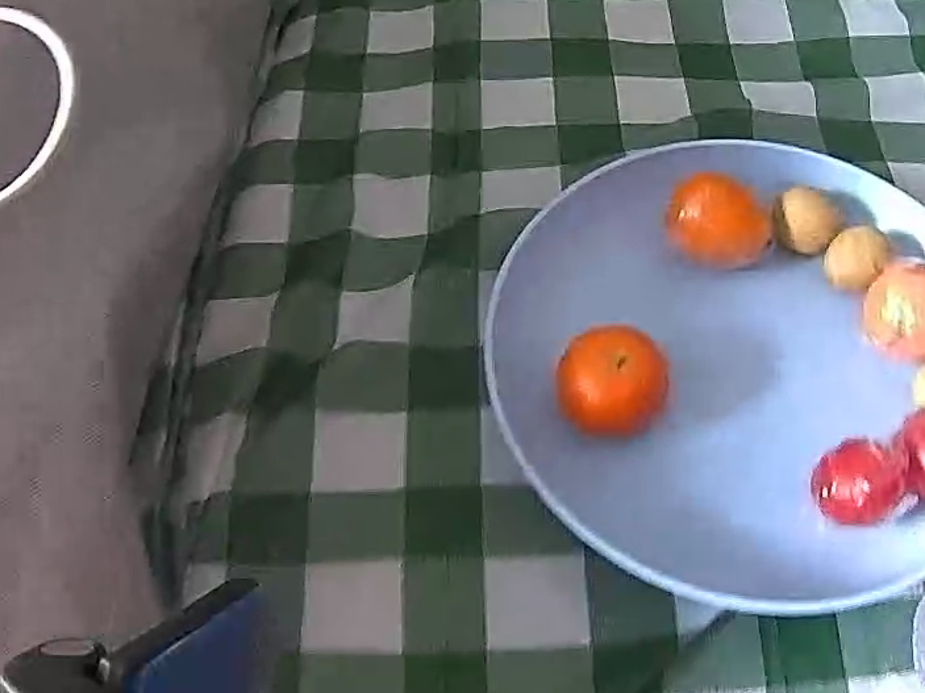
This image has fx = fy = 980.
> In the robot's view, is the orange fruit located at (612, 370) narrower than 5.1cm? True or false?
True.
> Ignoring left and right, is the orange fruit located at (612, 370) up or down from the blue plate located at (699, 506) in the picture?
Up.
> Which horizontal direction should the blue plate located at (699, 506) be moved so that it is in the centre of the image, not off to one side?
Left.
